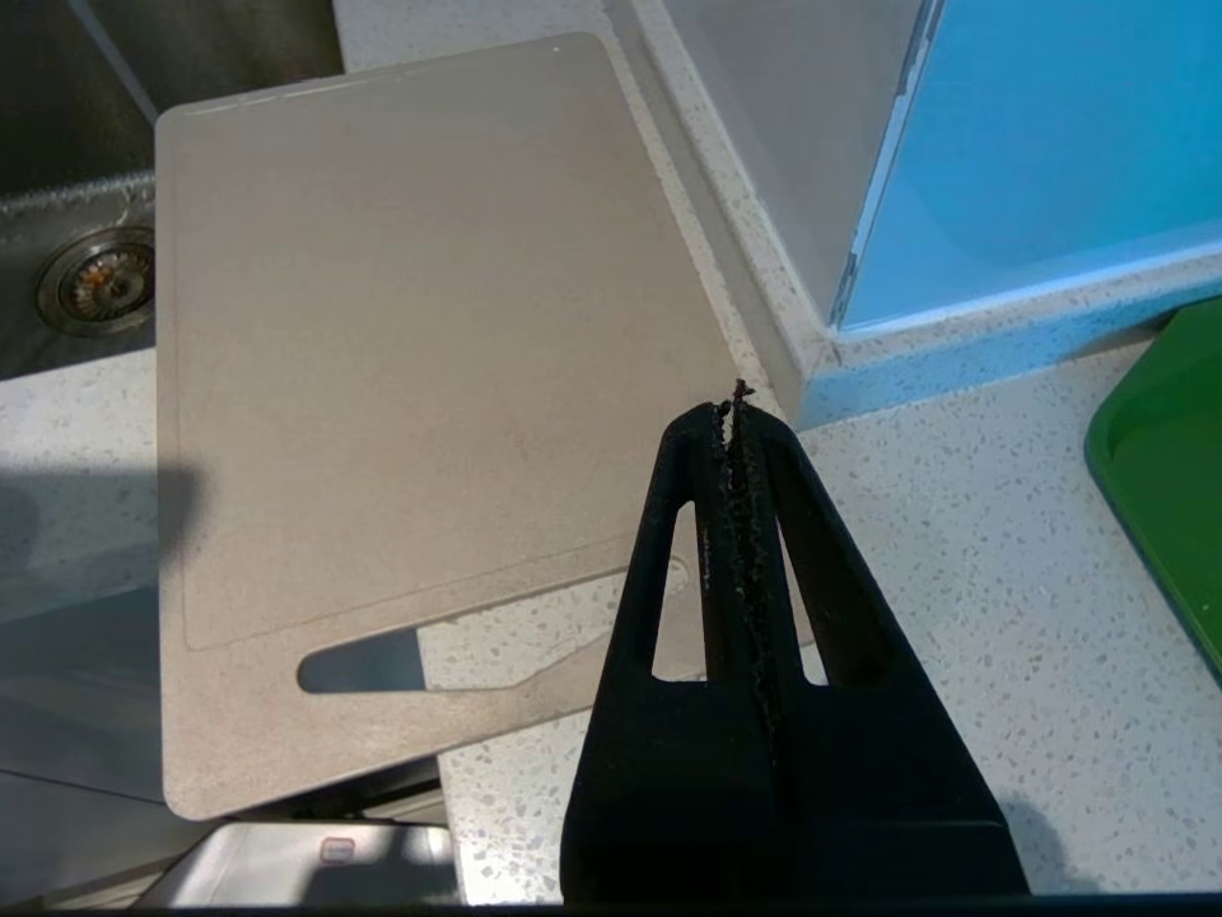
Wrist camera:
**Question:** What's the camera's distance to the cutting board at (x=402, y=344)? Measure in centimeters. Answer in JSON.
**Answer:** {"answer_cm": 37.1}

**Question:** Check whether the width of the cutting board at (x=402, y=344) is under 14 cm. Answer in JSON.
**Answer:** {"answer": false}

